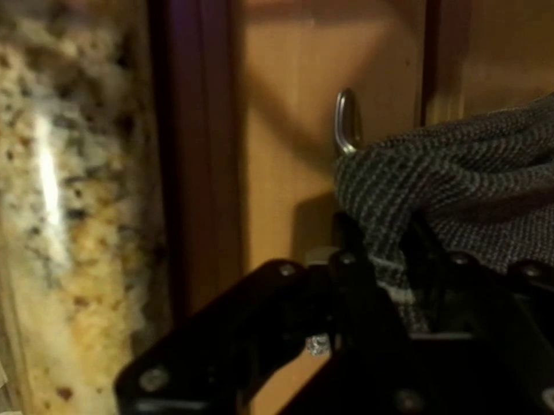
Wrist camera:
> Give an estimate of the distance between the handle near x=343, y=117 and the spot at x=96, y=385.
approximately 12.5 cm
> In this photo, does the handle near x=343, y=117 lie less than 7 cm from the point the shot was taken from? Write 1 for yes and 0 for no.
0
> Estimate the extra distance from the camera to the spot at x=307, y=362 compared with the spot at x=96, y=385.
approximately 8.2 cm
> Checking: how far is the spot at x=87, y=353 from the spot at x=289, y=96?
approximately 10.3 cm
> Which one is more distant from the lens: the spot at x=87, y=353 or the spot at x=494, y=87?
the spot at x=494, y=87
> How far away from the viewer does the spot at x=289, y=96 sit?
approximately 15.4 cm
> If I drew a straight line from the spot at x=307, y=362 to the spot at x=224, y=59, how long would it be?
approximately 12.7 cm
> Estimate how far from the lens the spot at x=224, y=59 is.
approximately 13.6 cm
